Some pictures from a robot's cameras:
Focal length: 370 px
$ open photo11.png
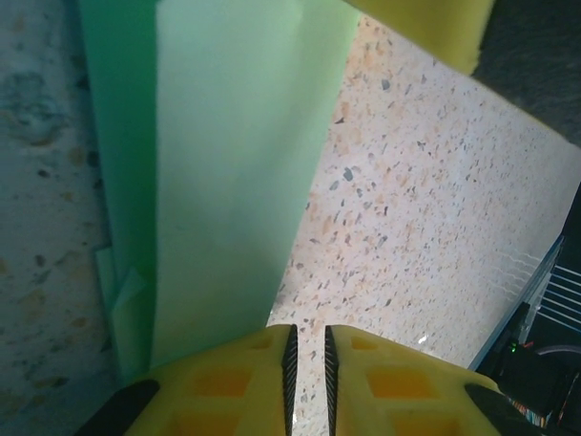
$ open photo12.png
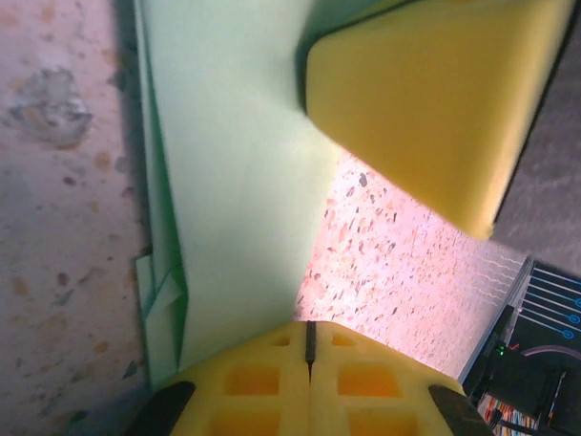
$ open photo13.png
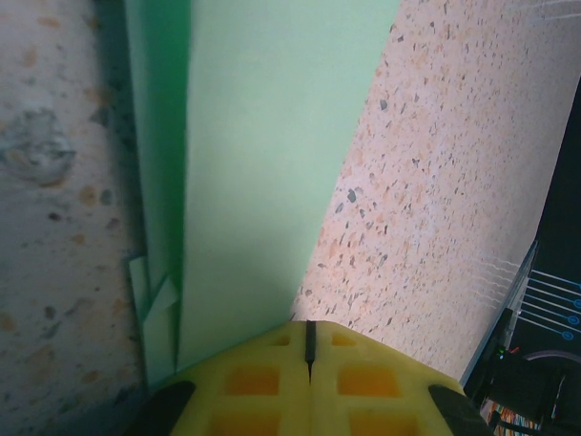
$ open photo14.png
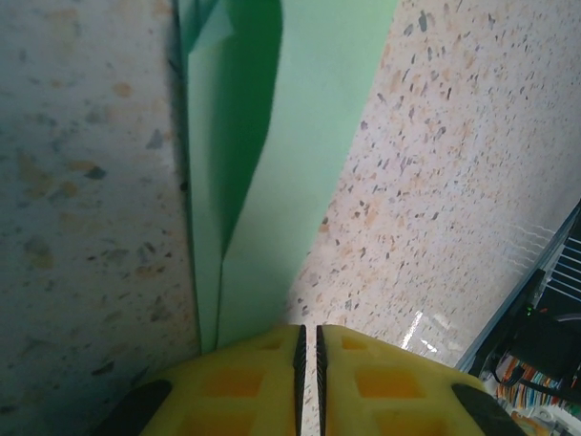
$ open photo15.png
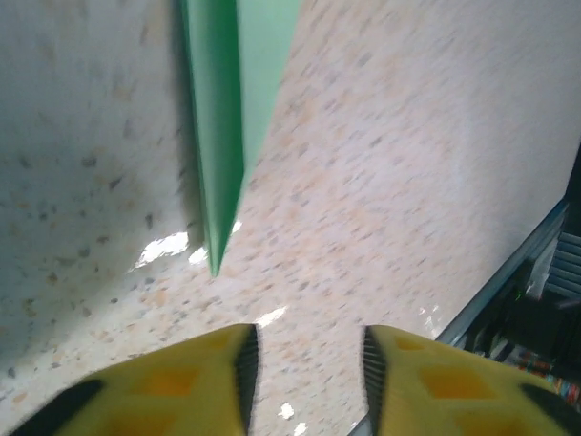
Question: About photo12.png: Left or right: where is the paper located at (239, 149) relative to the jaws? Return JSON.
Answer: {"estimate": "left"}

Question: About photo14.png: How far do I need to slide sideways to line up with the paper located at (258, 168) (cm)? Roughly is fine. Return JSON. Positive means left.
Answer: {"left_cm": 1}

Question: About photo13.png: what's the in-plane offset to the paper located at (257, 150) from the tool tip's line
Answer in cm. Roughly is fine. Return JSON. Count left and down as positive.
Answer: {"left_cm": 1, "down_cm": -5}

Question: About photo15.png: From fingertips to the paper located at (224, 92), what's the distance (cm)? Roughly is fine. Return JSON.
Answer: {"estimate_cm": 7}

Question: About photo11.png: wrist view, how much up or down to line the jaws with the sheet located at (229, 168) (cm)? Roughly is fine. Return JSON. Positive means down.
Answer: {"down_cm": -5}

